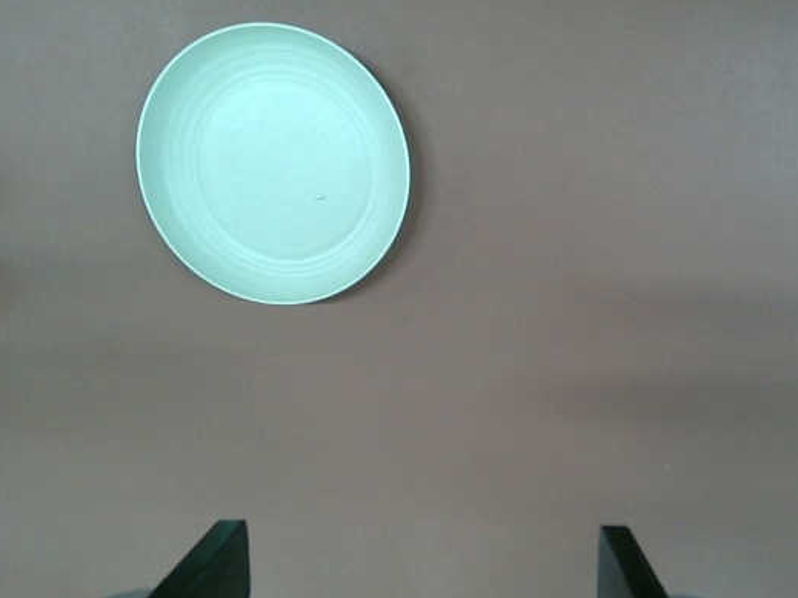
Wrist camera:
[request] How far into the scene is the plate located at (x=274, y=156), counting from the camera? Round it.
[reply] I'd estimate 50 cm.
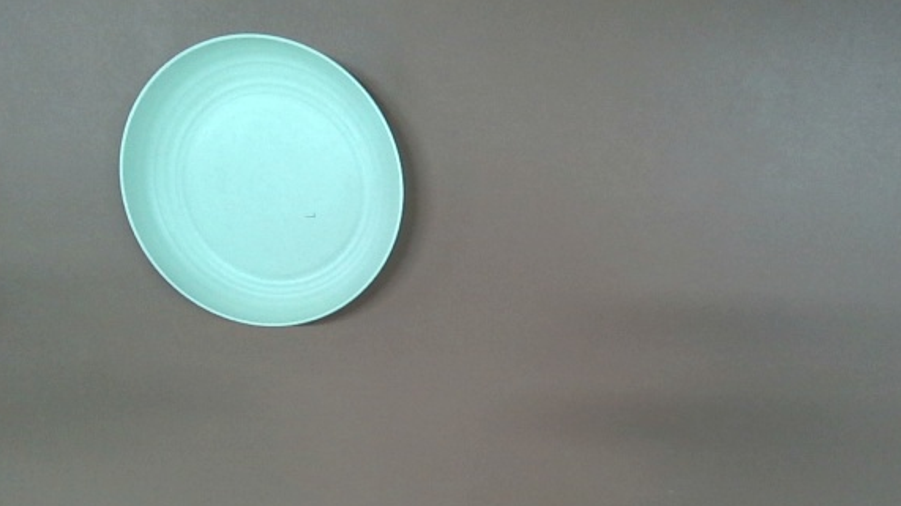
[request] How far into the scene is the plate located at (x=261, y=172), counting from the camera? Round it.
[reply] I'd estimate 50 cm.
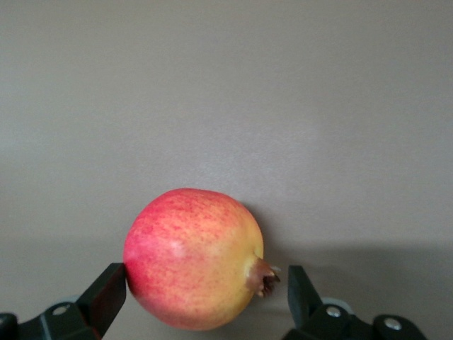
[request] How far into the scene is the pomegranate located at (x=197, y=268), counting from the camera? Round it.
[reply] I'd estimate 13 cm.
